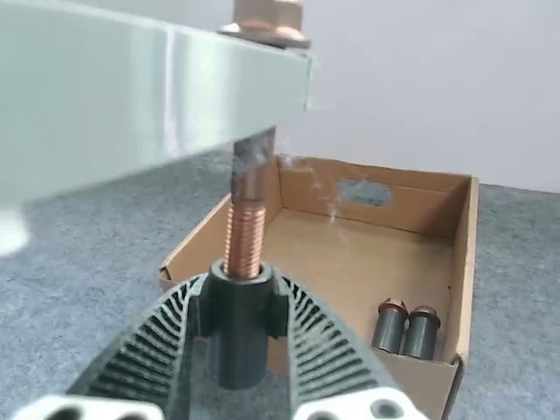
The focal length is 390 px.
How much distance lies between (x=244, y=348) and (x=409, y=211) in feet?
0.922

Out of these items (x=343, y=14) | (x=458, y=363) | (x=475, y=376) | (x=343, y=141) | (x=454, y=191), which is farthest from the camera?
(x=343, y=141)

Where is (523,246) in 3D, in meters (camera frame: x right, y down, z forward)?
(0.212, 0.032, 0.354)

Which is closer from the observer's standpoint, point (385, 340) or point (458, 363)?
point (458, 363)

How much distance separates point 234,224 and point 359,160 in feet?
1.288

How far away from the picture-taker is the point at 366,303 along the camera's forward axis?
30.7 centimetres

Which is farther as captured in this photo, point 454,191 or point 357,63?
point 357,63

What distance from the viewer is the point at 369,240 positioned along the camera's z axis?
369 mm

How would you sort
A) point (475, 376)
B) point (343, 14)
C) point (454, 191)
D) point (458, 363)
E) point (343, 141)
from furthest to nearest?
point (343, 141) → point (343, 14) → point (454, 191) → point (475, 376) → point (458, 363)

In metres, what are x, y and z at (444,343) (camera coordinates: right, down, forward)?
(0.102, 0.086, 0.255)

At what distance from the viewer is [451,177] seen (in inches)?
12.96

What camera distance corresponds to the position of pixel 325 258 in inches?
13.88

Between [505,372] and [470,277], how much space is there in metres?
0.073

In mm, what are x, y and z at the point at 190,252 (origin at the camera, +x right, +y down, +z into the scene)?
(-67, 29, 275)

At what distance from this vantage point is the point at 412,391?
212 mm

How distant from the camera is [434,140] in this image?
0.433m

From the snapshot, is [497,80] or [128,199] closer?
[497,80]

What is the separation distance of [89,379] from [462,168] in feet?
1.428

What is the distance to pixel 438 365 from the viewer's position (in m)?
0.193

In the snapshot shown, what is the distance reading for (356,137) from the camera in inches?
18.30

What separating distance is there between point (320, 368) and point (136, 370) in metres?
0.039

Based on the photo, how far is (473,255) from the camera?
0.250 metres
